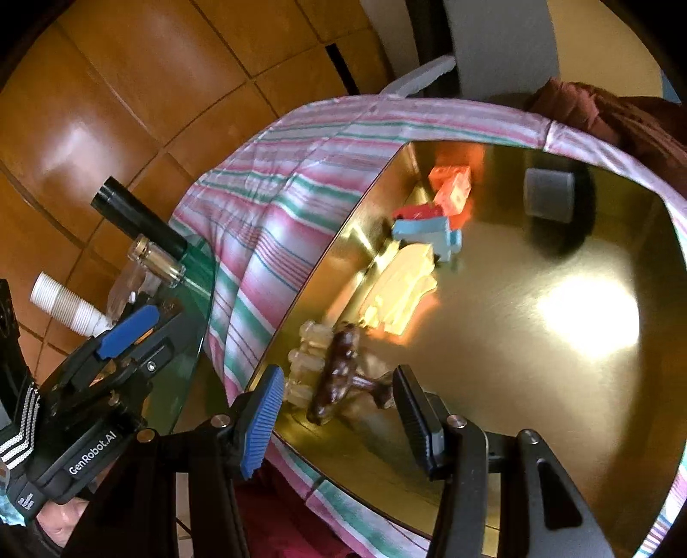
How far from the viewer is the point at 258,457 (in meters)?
0.073

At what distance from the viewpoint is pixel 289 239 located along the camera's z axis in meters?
0.307

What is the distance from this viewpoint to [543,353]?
13.4 cm

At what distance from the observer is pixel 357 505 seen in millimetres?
136

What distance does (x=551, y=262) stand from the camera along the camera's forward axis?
15.7cm

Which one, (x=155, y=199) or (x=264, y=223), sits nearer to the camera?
(x=264, y=223)

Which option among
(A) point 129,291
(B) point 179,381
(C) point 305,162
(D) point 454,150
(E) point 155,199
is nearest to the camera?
(D) point 454,150

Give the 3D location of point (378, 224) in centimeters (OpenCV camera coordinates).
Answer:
(3.6, -6.6, 22.3)

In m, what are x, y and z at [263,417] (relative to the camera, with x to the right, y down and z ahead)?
(-0.026, 0.042, 0.085)

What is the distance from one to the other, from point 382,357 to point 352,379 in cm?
6.0

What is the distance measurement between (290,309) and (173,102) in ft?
2.763

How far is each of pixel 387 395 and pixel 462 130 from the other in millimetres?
353

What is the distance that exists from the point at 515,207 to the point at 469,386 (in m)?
0.169

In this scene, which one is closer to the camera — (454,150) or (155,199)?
(454,150)

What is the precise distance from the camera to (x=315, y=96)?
83.0 centimetres

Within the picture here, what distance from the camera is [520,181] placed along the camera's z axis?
0.187 metres

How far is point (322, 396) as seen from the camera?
0.406 ft
